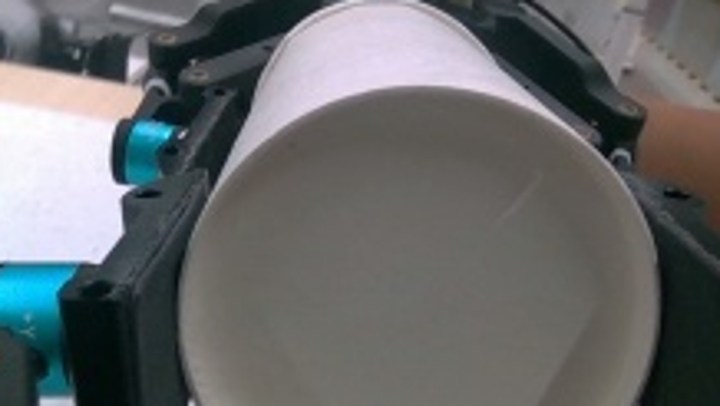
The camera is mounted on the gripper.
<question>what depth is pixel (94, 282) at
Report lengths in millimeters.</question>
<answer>75 millimeters</answer>
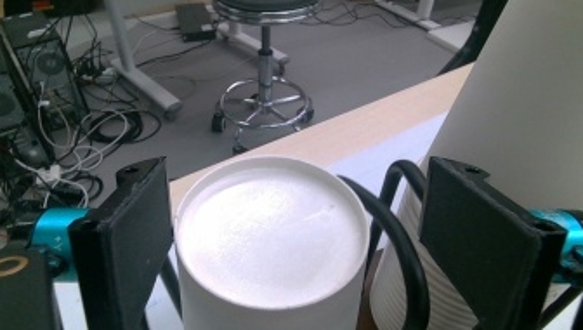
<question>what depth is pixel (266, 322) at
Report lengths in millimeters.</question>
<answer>87 millimeters</answer>
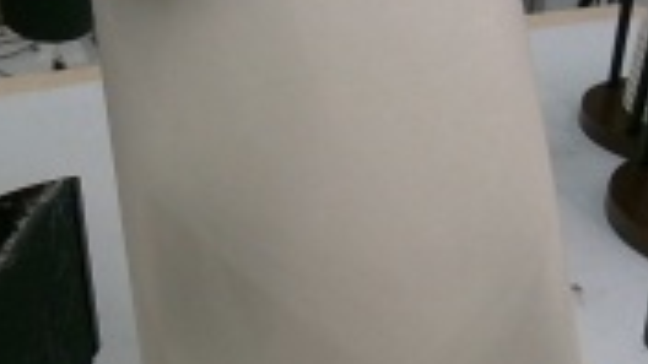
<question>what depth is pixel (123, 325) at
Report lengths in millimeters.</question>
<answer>298 millimeters</answer>
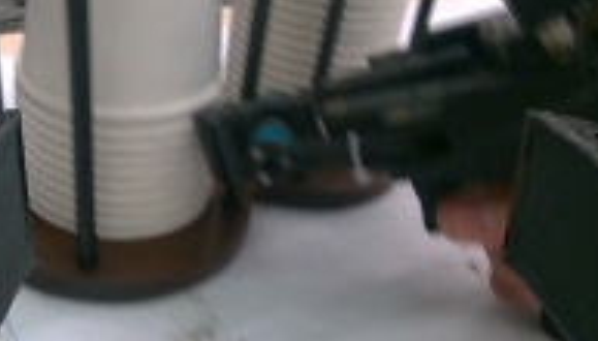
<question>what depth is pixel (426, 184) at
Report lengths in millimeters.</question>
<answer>209 millimeters</answer>
